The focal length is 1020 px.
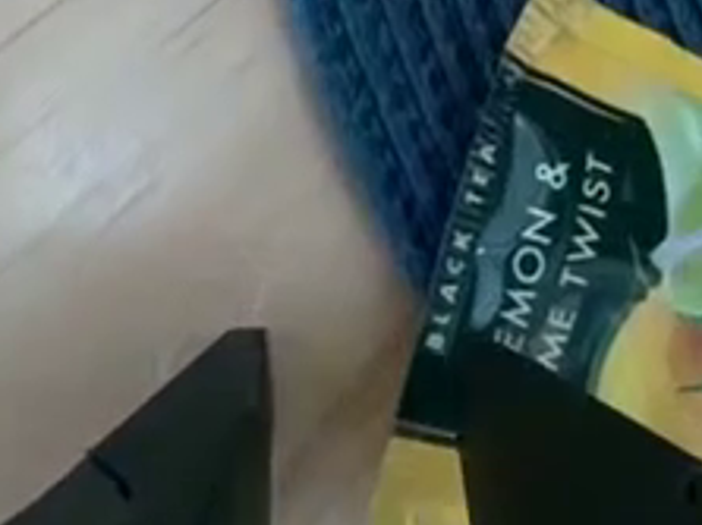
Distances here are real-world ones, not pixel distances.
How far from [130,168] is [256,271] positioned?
0.056 feet

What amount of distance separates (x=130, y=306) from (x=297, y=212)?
0.064 ft

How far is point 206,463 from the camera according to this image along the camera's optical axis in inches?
2.95

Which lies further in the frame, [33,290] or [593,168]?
[593,168]

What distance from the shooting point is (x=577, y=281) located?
0.12 metres

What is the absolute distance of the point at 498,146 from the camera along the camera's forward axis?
11.3cm

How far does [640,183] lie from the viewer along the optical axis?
12.3 centimetres

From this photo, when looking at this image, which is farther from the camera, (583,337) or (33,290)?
(583,337)

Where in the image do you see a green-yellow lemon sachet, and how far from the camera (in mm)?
(643, 268), 124 mm

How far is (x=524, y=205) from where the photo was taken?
115 mm

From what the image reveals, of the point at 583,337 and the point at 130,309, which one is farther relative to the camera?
the point at 583,337

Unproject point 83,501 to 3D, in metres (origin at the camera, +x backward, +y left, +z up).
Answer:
(-0.068, 0.018, -0.016)

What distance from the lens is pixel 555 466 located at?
81 mm

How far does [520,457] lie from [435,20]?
0.05 metres

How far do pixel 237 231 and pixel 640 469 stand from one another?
4.4 centimetres

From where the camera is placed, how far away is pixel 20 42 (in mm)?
89

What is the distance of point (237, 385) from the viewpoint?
0.09 metres

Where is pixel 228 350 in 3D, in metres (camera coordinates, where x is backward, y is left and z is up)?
(-0.099, 0.012, -0.008)
